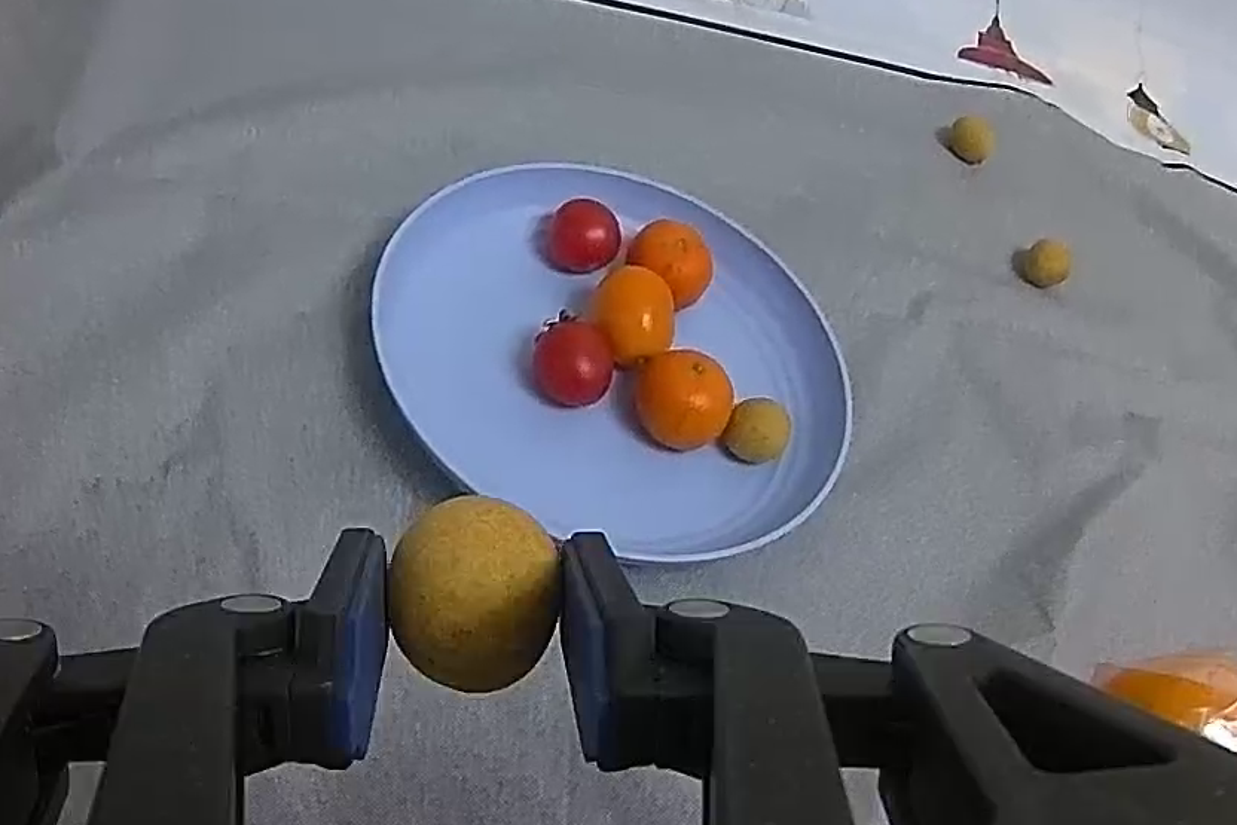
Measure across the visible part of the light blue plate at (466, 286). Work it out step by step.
Physical span ≈ 19.6 cm
Edge pixels: (391, 239), (832, 483)
Apparent span = √((832 - 391)² + (483 - 239)²) = 504 px
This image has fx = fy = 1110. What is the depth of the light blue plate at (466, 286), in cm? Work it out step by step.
Distance from the camera = focal length · physical span / apparent span = 1110 · 19.6 / 504 = 43.2 cm
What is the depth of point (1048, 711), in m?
0.080
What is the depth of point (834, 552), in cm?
40.4
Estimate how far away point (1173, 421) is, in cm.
48.5
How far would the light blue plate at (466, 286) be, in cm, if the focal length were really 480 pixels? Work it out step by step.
Distance from the camera = focal length · physical span / apparent span = 480 · 19.6 / 504 = 18.7 cm
